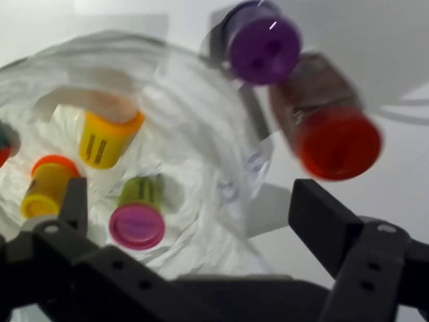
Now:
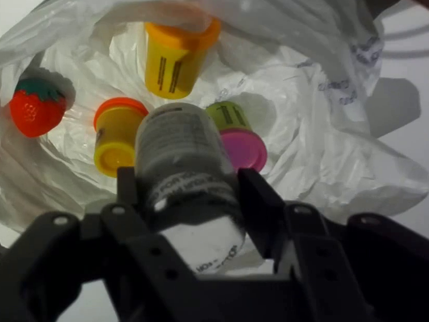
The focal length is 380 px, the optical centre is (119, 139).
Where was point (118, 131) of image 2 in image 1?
[47, 186]
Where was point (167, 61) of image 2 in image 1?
[95, 138]
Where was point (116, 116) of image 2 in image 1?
[49, 172]
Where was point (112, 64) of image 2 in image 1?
[55, 127]
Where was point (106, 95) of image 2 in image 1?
[47, 151]
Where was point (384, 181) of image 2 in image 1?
[253, 270]
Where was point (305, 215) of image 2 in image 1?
on the gripper
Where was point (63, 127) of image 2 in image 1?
[5, 171]
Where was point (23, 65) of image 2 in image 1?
out of view
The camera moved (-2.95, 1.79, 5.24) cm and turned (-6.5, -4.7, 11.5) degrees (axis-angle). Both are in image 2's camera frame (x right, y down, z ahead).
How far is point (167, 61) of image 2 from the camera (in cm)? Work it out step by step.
In image 1: (95, 138)
Lens distortion: small
Corrected for the turn = (95, 138) rotated by (6.5, 4.7, -11.5) degrees = (122, 97)
Disparity in x = 122 − 167 = -45 px
Pixels from centre = 122 − 119 = 3 px
Depth = (focal length × move right − pixels from centre × move ahead) / disparity = (380 × (-2.95) − 3 × 5.24) / (-45) = (-1121 − 15.72) / (-45) = -1136.72 / (-45) = 25.3 cm
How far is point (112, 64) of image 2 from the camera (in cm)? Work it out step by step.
In image 1: (55, 127)
Lens distortion: small
Corrected for the turn = (55, 127) rotated by (6.5, 4.7, -11.5) degrees = (81, 94)
Disparity in x = 81 − 112 = -31 px
Pixels from centre = 81 − 119 = -38 px
Depth = (focal length × move right − pixels from centre × move ahead) / disparity = (380 × (-2.95) − (-38) × 5.24) / (-31) = (-1121 − (-199.12)) / (-31) = -921.88 / (-31) = 29.7 cm
